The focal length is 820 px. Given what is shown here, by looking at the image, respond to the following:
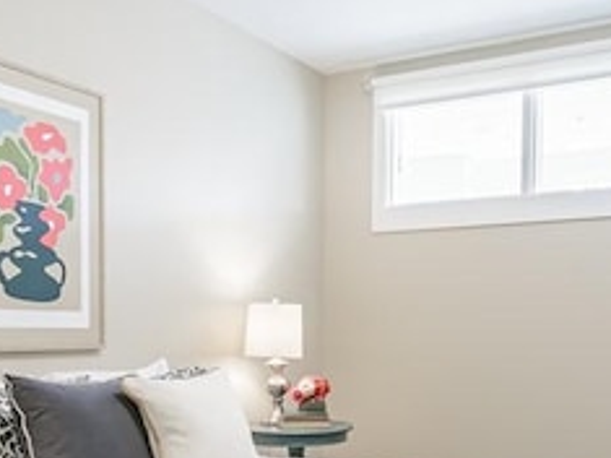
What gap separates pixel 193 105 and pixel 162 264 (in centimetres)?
74

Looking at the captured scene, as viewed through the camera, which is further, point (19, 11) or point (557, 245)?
point (557, 245)

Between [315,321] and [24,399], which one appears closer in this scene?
[24,399]

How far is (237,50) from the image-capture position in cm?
410

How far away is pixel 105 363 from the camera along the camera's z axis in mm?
3200

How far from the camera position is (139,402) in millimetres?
2499

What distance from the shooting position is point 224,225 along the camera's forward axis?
153 inches

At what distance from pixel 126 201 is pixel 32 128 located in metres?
0.51

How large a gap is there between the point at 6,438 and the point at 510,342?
2.46 metres

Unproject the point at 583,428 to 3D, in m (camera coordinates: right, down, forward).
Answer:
(1.31, 0.93, 3.69)

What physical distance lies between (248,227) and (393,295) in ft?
2.86

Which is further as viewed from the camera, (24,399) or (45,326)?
(45,326)

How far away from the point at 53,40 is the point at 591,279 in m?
2.49

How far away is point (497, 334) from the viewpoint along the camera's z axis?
398cm

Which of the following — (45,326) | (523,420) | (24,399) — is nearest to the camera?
(24,399)

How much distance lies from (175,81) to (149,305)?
0.98m

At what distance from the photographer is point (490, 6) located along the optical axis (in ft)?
12.4

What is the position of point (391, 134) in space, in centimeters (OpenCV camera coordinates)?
(47, -49, 451)

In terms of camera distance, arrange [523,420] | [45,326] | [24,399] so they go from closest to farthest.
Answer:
[24,399]
[45,326]
[523,420]

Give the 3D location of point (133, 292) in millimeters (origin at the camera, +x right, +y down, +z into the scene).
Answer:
(-690, 271, 3381)

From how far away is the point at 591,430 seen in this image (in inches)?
144

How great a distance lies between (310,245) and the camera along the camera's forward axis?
4.51 metres

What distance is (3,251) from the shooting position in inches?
112
